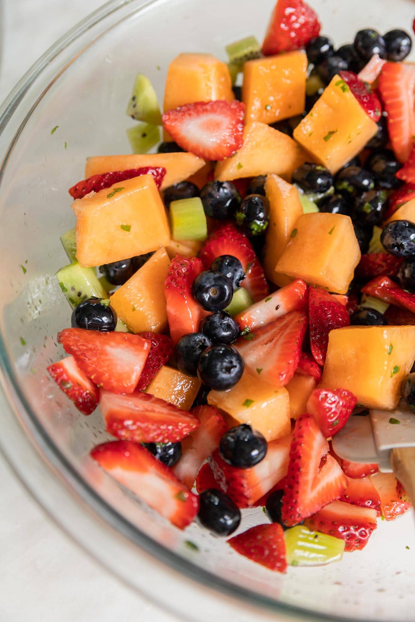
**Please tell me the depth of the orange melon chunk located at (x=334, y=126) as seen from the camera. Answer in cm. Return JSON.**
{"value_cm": 27.0}

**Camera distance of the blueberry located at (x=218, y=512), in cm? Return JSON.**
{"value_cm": 21.1}

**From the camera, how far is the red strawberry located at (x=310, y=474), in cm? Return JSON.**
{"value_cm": 21.8}

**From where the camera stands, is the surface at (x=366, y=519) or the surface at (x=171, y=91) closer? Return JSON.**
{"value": "surface at (x=366, y=519)"}

